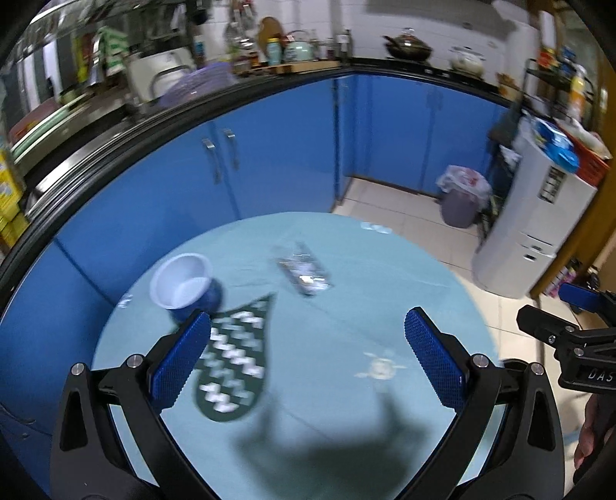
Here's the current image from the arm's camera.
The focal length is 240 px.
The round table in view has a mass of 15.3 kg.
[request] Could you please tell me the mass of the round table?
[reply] The round table has a mass of 15.3 kg.
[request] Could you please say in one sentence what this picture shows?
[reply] A gripper with blue pads is held over a pale blue table in a kitchen with blue cabinets.
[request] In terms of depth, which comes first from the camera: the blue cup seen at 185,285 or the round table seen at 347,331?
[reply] the round table
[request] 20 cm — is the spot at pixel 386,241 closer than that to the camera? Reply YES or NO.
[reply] NO
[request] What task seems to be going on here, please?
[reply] Handling items on a kitchen table
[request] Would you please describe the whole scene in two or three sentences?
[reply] A black gripper with blue pads reaches over a light blue table that holds a blue and white container, a dark green patterned item and a small clear, shiny item. Behind it is a kitchen with blue cabinets, a dark countertop crowded with kitchenware, and a pot and a pan further back. A lined bin and a white appliance stand on the tiled floor to the right, and part of another gripper shows at the right edge.
